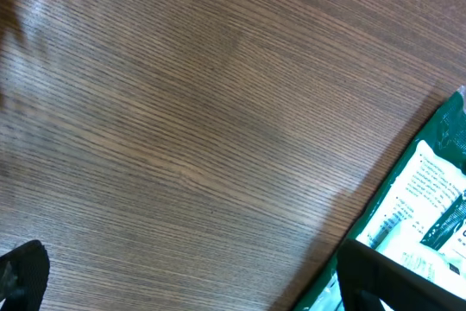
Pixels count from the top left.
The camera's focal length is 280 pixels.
| fingertip distance (the packet seen at 435,199) (millimetres) | 204 |
